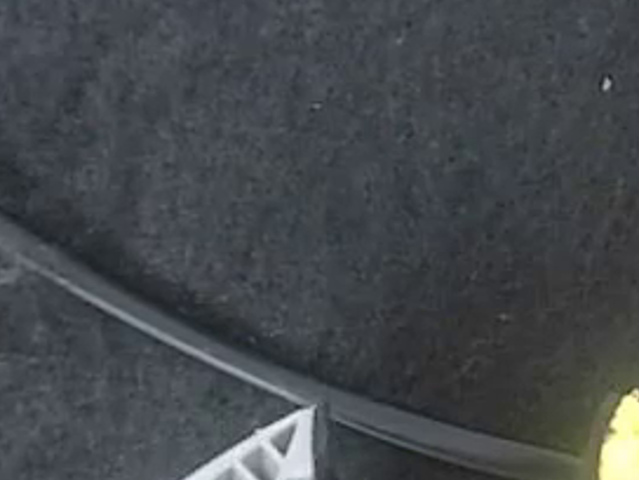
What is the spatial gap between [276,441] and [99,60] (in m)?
0.055

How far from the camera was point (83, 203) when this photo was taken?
0.140 metres

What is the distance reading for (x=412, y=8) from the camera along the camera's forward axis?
137 mm

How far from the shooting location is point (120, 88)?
0.455 ft

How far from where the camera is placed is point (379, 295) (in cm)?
13.8

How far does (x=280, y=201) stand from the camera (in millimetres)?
138

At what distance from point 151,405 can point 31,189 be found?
0.102 feet

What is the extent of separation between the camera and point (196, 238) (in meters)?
0.139

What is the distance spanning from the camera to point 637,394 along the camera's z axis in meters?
0.137

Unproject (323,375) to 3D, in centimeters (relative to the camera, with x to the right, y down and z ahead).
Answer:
(0.0, 1.8, 13.9)

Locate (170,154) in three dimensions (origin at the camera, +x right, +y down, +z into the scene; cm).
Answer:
(-1.9, -1.1, 13.9)

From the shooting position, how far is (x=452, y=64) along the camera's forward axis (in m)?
0.137

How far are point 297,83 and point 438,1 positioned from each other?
0.021 metres

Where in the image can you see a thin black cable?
(130, 311)

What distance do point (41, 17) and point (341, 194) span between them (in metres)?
0.043
